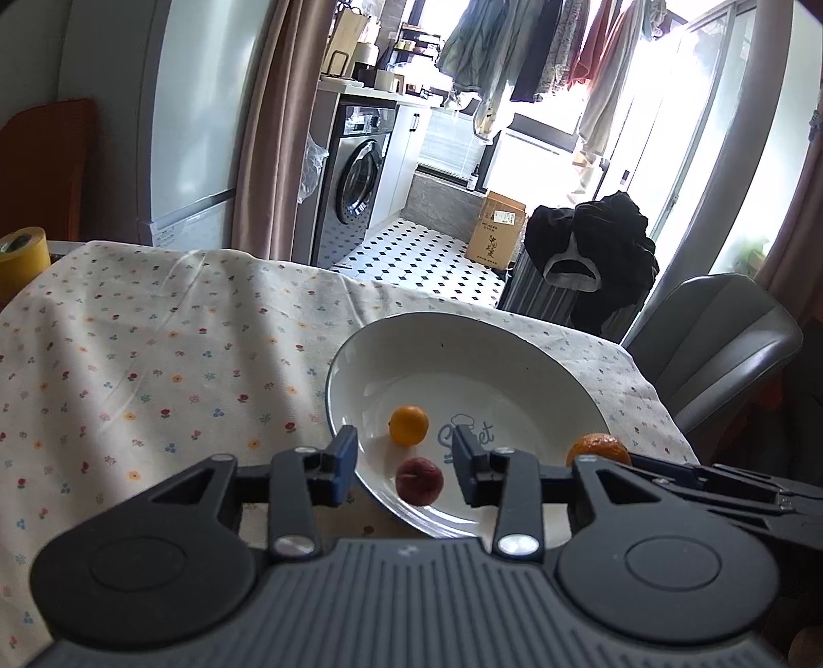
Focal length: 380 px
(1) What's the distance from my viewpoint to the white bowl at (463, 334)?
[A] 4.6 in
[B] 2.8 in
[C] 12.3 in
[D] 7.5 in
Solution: C
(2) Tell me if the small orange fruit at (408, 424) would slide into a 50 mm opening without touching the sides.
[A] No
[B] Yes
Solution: B
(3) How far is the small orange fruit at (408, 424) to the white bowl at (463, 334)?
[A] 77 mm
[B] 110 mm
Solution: B
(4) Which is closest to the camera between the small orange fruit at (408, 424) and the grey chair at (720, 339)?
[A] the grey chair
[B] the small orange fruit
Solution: B
